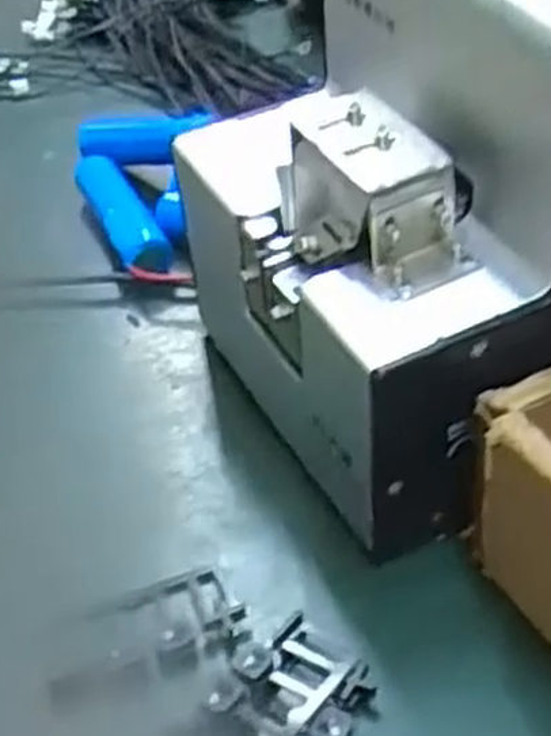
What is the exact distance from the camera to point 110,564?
30.7cm

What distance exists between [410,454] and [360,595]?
0.152ft

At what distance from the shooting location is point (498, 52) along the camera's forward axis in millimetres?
255

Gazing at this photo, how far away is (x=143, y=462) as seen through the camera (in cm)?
33.7

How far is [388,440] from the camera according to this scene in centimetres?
26.4

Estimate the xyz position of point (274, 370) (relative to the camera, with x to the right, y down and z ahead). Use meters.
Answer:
(0.000, 0.001, 0.314)

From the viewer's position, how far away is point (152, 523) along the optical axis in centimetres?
31.7

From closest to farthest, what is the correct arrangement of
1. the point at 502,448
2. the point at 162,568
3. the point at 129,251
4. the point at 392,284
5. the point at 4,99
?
the point at 502,448 → the point at 392,284 → the point at 162,568 → the point at 129,251 → the point at 4,99

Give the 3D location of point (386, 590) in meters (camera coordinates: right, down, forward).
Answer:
(0.031, 0.063, 0.289)

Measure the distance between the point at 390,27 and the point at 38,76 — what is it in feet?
0.894

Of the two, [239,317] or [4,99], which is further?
[4,99]

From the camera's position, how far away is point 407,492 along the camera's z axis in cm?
28.0

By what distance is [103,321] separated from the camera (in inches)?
15.37

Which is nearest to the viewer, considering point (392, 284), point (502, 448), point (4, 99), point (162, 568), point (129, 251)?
point (502, 448)

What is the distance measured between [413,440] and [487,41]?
10.1 cm

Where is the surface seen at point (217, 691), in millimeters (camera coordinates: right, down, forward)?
(-15, 82, 261)

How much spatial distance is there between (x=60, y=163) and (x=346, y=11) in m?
0.222

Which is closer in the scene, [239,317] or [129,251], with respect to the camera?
[239,317]

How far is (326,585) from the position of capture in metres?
0.291

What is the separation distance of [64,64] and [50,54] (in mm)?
15

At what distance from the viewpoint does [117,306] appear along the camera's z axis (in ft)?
1.292

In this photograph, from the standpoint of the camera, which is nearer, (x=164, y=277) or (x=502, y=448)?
(x=502, y=448)

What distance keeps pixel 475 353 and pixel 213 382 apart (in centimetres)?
12.4
